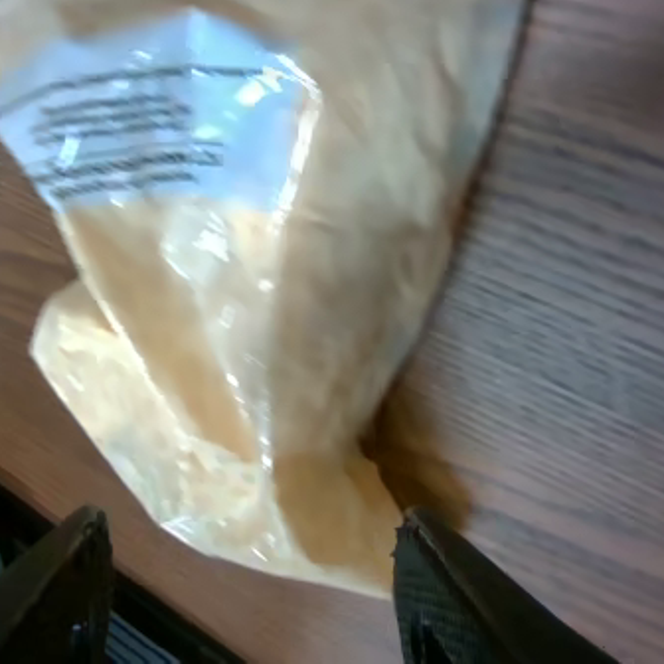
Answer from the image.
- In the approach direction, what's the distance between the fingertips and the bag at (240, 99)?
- approx. 2 inches
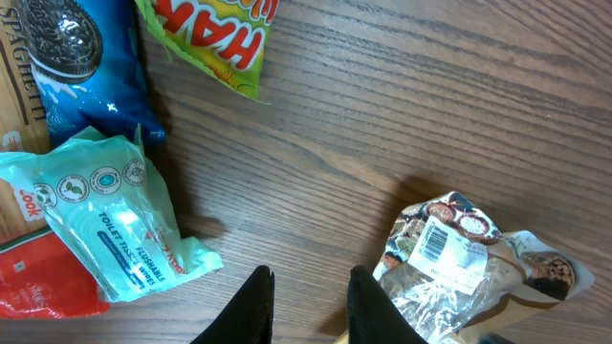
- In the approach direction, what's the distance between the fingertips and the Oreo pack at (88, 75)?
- approx. 3 inches
